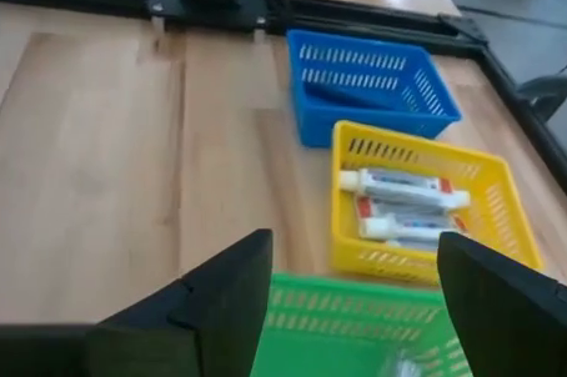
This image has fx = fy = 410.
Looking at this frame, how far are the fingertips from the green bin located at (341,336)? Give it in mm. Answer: 180
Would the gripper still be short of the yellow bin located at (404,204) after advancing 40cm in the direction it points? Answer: No
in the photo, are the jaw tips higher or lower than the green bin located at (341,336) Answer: Higher
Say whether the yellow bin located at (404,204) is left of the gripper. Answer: No
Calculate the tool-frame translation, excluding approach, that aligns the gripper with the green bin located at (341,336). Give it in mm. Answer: 1 to the left, then 137 down
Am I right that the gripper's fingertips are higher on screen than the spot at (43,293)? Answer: Yes
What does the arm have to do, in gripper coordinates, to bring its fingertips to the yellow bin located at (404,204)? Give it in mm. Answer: 54 to the right, then 86 down, then 213 forward
